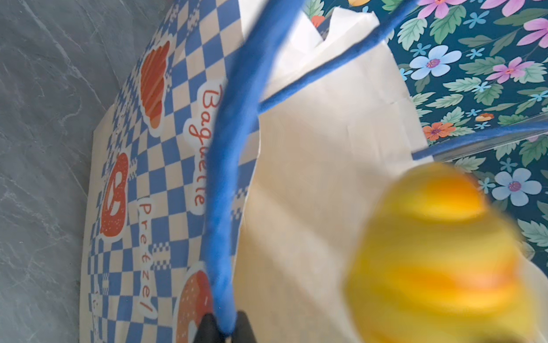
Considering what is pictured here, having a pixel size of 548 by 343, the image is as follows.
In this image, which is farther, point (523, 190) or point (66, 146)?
point (523, 190)

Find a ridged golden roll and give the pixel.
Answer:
(434, 273)

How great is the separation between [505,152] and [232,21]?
1.013 m

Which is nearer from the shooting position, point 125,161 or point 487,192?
point 125,161

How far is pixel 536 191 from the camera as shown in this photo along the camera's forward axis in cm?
84.7

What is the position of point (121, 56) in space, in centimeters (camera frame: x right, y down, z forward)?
(-20.9, -14.7, 37.4)

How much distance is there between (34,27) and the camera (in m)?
0.307

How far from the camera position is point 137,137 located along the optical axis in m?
0.161

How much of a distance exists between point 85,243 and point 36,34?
0.239 metres

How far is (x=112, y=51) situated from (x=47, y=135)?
5.59 inches

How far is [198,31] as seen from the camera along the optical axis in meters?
0.125

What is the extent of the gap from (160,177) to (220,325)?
7.2 centimetres

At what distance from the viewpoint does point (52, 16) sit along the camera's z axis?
0.325 m

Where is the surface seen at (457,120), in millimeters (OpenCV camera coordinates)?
(470, -128, 853)

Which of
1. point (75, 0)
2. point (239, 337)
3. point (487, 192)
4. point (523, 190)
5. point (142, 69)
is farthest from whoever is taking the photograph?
point (487, 192)

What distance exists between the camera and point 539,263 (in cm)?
82.0

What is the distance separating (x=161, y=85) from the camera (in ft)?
0.470

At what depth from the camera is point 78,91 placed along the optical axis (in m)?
0.324
